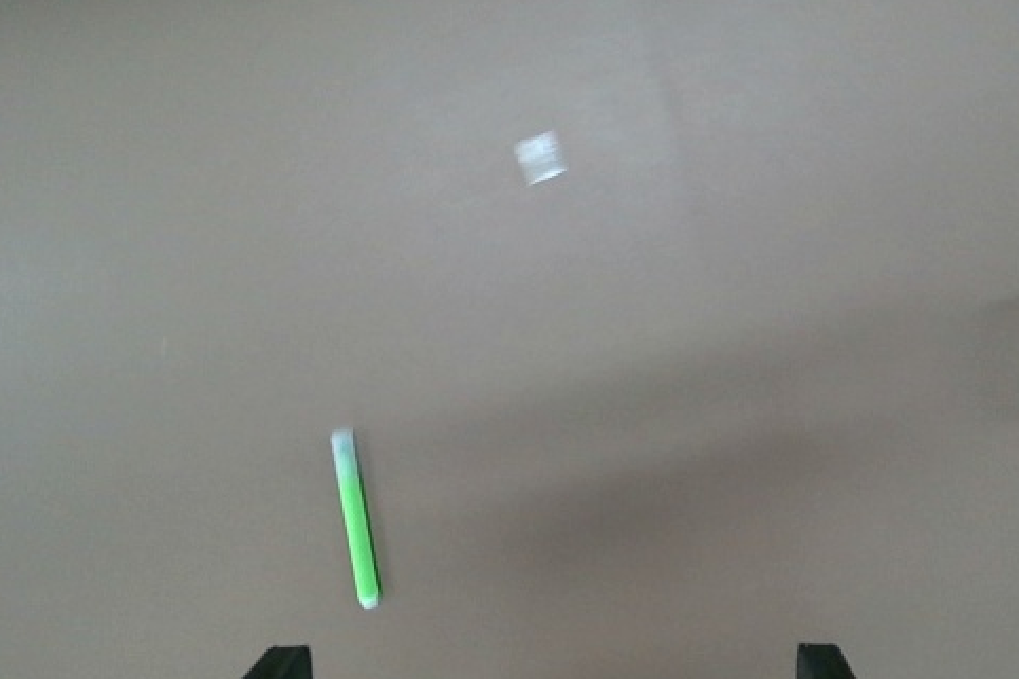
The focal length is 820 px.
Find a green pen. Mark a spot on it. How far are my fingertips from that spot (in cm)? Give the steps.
Where the fingertips would meet: pixel (557, 661), depth ≈ 16.4 cm
Green pen: pixel (341, 443), depth ≈ 59.3 cm
Ahead = object depth − fingertip depth = 59.3 − 16.4 = 42.9 cm
Right of the fingertips ≈ -18.4 cm
Down from the fingertips ≈ 0.4 cm
Total distance = √(ahead² + right² + down²) = √(42.9² + (-18.4)² + 0.4²) = 46.7 cm
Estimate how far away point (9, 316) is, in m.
0.587
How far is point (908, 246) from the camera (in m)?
0.565
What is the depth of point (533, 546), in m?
0.604
